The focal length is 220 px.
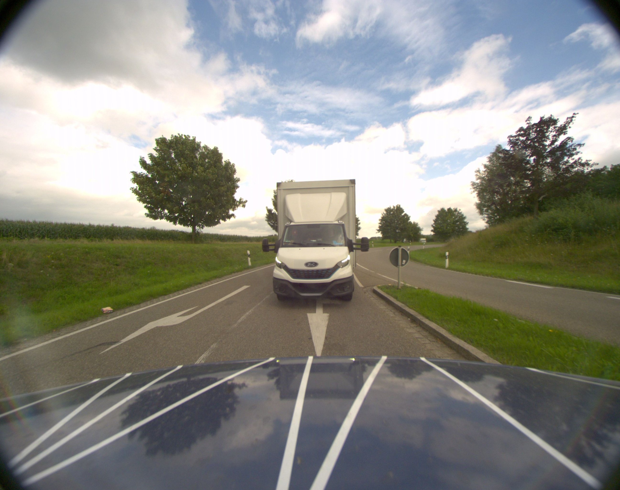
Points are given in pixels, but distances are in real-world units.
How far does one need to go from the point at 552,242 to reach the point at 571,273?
12.7 feet

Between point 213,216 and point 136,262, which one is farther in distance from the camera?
point 213,216

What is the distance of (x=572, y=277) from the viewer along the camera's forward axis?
34.6 feet

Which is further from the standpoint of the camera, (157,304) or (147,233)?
(147,233)

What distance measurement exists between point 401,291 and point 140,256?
11262 millimetres

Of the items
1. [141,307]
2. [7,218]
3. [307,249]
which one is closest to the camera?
[307,249]

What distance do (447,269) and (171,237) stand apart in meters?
33.1

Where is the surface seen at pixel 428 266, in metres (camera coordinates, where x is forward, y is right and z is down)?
(15.81, 8.54, 1.40)

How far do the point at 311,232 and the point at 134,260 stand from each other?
831 centimetres

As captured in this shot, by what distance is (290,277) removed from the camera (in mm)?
4877

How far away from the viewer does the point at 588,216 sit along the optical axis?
12.5m

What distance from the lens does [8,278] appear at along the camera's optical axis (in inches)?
234

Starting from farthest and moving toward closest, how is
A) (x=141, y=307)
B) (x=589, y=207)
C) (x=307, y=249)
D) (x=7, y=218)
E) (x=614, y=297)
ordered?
(x=7, y=218)
(x=589, y=207)
(x=614, y=297)
(x=141, y=307)
(x=307, y=249)

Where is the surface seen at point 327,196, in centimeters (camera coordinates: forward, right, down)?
(743, 57, -173)

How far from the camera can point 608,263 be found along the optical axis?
10446 mm

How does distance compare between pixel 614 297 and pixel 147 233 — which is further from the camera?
pixel 147 233

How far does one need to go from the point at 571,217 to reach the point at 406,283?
13.3m

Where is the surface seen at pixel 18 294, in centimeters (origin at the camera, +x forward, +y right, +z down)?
(570, -768, 123)

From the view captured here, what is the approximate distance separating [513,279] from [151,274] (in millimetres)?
16901

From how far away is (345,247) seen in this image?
20.3ft

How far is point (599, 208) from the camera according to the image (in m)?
12.6

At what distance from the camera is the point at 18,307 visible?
538 centimetres

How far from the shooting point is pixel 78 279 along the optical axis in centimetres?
717
